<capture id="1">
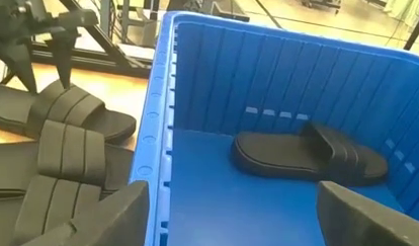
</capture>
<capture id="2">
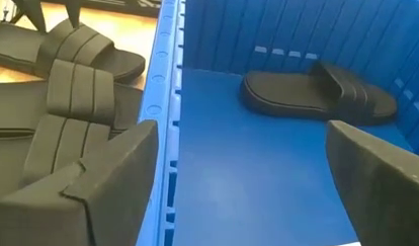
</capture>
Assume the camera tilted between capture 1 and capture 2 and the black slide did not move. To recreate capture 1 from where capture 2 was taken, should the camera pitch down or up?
Up

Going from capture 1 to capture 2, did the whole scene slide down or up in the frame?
Up

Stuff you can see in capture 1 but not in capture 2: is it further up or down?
Up

